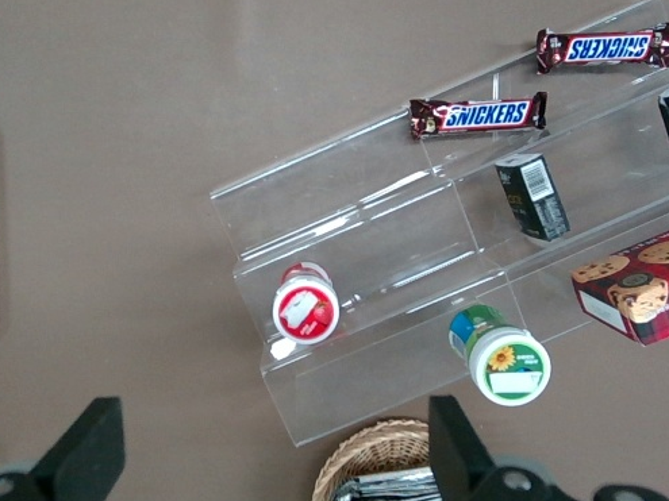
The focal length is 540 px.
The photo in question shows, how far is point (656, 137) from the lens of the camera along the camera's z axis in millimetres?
565

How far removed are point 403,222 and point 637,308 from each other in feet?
0.837

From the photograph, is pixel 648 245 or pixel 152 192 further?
pixel 152 192

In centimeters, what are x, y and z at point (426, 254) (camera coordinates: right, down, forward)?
(9.9, 0.4, 58.2)

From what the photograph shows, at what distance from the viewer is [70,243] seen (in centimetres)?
56.0

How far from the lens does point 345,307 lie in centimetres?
57.3

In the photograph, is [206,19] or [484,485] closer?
[484,485]

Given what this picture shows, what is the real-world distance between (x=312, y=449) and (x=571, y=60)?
1.602 ft

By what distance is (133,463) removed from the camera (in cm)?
62.6

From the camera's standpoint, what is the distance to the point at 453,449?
11.9 centimetres

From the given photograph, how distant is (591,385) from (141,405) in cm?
49.6

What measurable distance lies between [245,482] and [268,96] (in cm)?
42.8

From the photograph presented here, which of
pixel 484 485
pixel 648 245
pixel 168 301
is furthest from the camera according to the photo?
pixel 168 301

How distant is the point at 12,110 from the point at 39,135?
0.120ft

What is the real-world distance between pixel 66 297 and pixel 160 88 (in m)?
0.244

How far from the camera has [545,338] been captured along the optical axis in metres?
0.502

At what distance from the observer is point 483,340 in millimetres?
355

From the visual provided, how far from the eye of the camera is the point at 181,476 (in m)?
0.614

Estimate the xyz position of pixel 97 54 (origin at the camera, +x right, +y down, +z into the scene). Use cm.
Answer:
(-24.0, -19.9, 52.8)

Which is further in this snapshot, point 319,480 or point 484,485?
point 319,480

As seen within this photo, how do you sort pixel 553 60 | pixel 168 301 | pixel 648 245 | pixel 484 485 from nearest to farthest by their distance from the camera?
1. pixel 484 485
2. pixel 648 245
3. pixel 553 60
4. pixel 168 301

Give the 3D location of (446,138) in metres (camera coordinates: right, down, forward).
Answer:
(0.116, -0.117, 0.554)

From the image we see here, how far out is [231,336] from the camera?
1.928 feet
